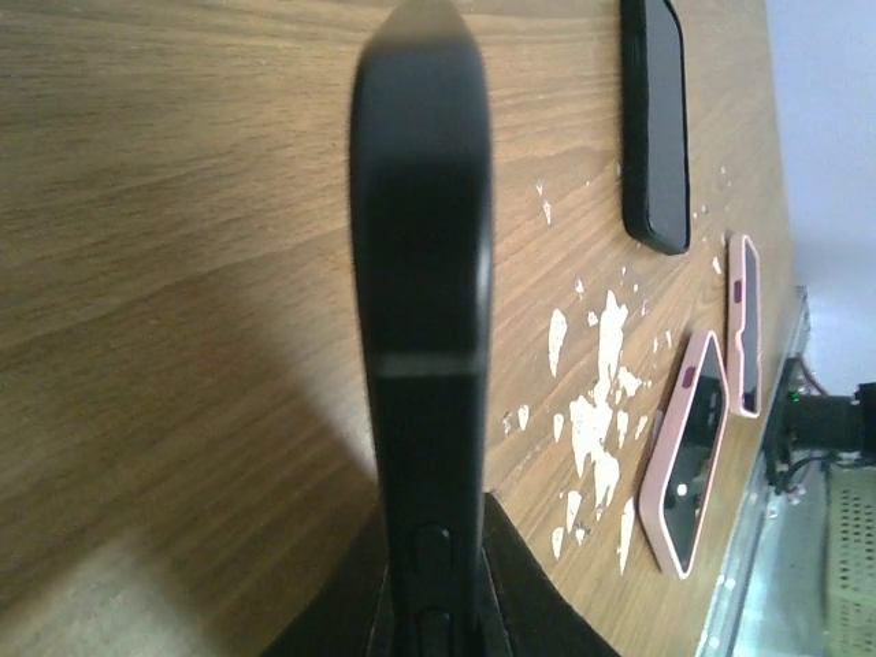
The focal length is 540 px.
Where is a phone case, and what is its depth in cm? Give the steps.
Position in the image: (737, 277)
Endpoints: (744, 236), (744, 416)
Span in pixels = 416 - 236 = 180 px
Physical span ~ 15.0 cm
Depth = focal length * physical span / span in pixels = 540 * 15.0 / 180 = 45.0 cm
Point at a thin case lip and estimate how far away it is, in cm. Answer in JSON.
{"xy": [654, 482], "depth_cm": 28.4}
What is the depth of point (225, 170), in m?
0.11
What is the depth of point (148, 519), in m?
0.10
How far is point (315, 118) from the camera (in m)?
0.13
